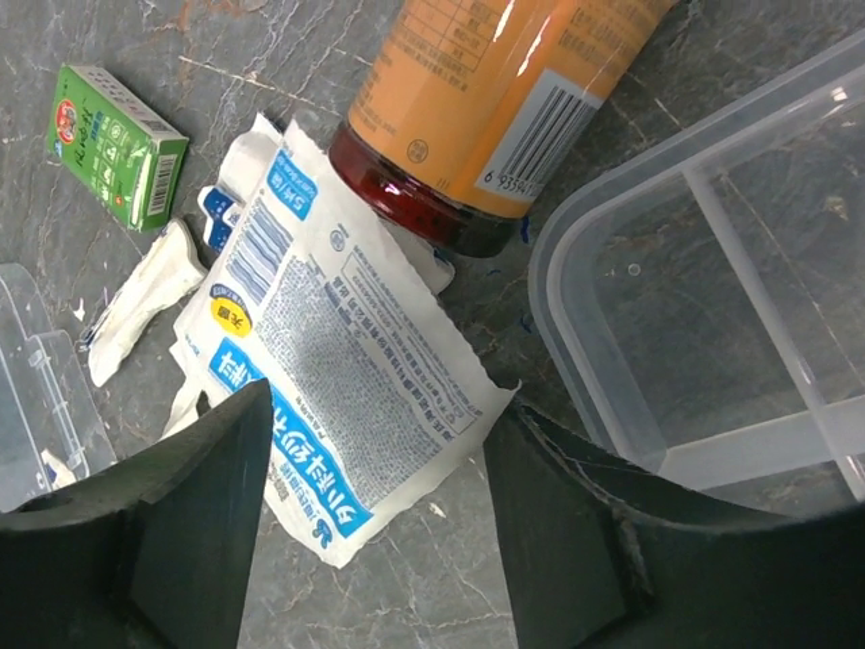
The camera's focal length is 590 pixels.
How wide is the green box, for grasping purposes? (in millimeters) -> 35
